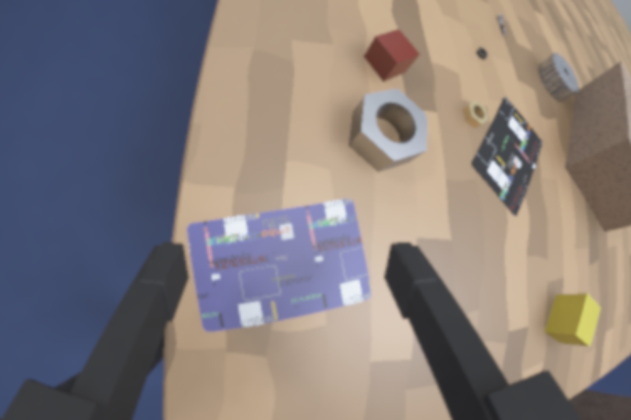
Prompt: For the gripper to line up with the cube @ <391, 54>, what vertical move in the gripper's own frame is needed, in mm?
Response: up by 79

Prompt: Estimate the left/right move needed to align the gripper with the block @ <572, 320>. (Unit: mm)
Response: right by 202

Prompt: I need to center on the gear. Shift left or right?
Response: right

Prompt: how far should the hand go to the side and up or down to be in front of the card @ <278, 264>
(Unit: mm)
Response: left by 3; down by 23

